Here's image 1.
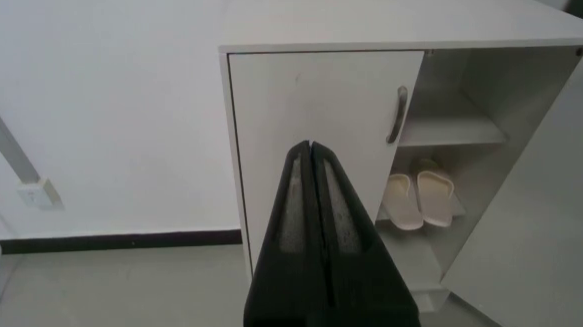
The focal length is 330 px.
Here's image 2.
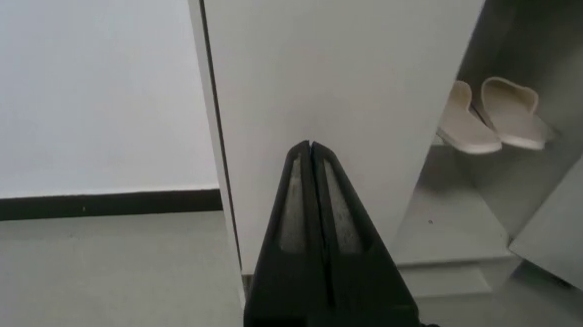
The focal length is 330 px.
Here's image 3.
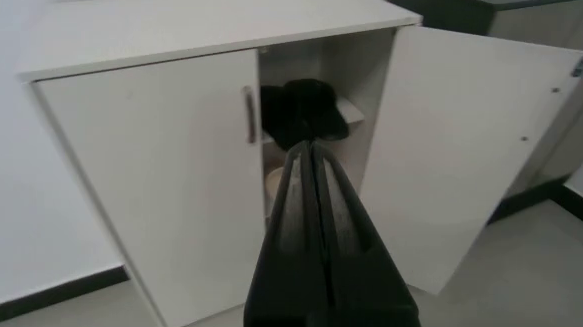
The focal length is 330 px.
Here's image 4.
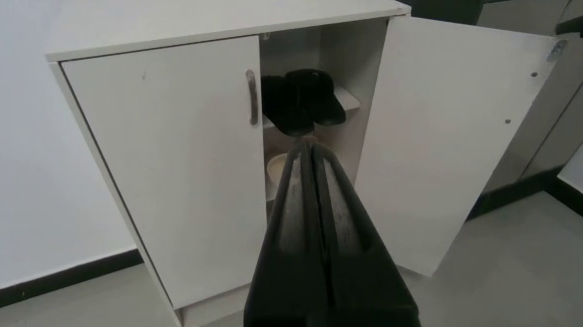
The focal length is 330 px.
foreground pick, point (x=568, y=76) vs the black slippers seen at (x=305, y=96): The black slippers seen at (x=305, y=96)
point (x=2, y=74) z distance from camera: 596 mm
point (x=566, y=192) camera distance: 1334 mm
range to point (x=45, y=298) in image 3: 907 mm
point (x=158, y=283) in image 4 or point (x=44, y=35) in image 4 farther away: Point (x=158, y=283) in image 4
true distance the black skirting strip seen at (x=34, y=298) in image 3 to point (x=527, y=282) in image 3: 1478 mm
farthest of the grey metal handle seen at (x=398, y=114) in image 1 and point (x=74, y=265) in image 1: Point (x=74, y=265) in image 1
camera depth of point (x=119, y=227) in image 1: 1012 mm
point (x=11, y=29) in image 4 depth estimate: 563 mm
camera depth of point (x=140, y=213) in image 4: 549 mm
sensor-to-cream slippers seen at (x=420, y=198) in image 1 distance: 772 mm
